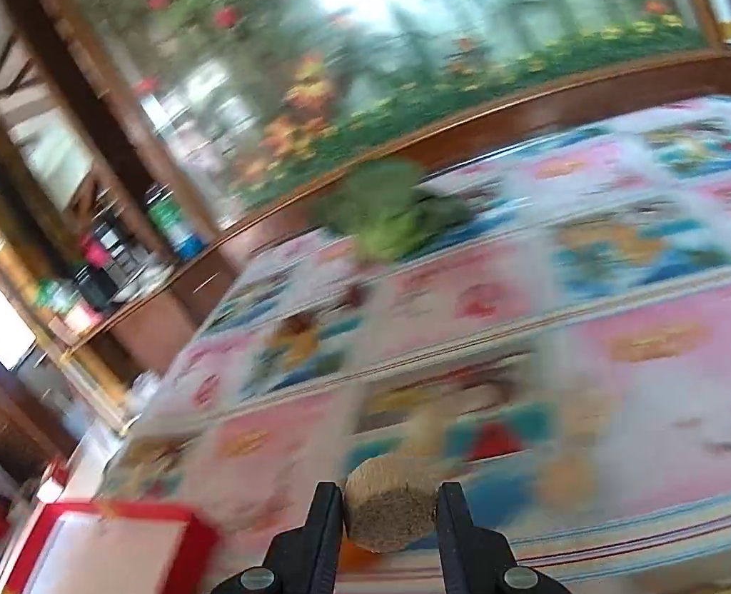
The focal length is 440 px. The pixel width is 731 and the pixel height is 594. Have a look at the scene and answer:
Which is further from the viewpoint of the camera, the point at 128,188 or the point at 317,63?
the point at 128,188

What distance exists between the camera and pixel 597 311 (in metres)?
0.242

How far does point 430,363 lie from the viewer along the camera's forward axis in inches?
11.15

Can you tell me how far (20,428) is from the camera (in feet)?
8.749

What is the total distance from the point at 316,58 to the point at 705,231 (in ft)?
4.038

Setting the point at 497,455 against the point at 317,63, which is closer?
the point at 497,455

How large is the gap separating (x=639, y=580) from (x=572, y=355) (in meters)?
0.134

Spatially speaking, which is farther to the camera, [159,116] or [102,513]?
[159,116]

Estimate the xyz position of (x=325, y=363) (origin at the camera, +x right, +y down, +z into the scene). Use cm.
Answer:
(-3.3, 5.4, 35.3)

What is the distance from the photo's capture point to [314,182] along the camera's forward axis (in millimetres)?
1338

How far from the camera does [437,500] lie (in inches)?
4.12

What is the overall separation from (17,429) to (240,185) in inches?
120.68

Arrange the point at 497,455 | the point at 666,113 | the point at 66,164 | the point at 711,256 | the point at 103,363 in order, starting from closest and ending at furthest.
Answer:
the point at 497,455
the point at 711,256
the point at 666,113
the point at 103,363
the point at 66,164

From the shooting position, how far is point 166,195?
4.659 ft

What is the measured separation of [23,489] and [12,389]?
36.72 inches

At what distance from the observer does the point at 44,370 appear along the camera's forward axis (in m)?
3.526

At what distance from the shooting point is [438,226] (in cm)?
43.3

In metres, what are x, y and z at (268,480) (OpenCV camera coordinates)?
(-0.066, 0.119, 0.267)

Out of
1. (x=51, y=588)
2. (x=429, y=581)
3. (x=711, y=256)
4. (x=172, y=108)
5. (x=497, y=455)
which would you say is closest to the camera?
(x=429, y=581)

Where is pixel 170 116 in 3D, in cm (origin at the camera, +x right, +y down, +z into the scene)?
(-67.9, -66.1, 135.5)

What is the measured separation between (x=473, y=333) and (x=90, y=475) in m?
2.995

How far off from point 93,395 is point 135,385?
28.7 cm

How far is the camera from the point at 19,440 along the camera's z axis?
9.011 ft
